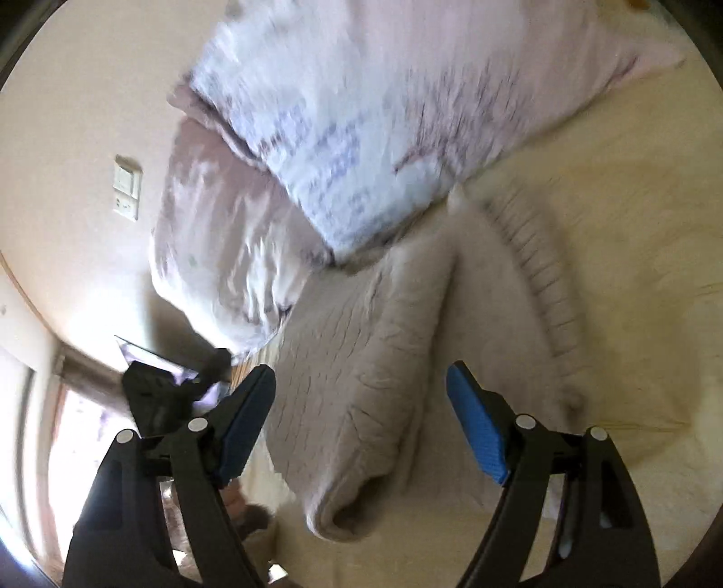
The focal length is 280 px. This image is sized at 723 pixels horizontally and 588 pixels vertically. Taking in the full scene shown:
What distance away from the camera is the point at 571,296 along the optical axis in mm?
120

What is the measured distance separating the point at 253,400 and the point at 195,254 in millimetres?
397

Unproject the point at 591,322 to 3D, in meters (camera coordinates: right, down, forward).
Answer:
(0.119, 0.014, 0.106)

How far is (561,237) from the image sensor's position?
0.451 ft

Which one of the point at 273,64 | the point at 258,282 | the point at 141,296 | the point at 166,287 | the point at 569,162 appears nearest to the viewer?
the point at 569,162

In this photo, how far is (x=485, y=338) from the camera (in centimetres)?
14.7

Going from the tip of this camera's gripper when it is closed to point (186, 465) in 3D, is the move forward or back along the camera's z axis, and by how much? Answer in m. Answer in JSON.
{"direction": "back", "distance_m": 0.077}

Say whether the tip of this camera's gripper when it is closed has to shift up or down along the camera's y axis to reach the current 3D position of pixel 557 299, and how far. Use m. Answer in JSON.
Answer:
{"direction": "up", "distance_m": 0.034}

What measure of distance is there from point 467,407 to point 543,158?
0.625ft

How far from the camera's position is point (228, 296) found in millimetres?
447

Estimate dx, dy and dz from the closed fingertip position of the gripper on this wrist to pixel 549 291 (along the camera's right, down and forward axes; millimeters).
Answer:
(104, -38, 1)

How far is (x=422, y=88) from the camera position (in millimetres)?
158

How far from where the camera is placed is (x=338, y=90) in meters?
0.182

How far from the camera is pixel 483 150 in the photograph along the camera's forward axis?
0.595 feet

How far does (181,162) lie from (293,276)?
24.7cm

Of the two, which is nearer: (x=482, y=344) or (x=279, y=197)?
(x=482, y=344)

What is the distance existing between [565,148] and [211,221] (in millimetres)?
428

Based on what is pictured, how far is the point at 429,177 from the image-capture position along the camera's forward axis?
211mm

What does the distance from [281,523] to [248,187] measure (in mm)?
429

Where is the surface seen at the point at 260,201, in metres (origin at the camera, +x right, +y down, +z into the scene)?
(-0.135, -0.126, 0.344)

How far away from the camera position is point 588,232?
0.121 metres

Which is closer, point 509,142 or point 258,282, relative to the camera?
point 509,142

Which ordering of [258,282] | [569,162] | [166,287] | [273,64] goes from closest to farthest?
[569,162]
[273,64]
[258,282]
[166,287]

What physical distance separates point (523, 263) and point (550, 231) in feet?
0.102

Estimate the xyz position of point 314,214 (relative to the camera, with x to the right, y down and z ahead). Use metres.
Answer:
(-0.051, -0.089, 0.297)

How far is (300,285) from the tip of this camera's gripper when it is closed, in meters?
0.279
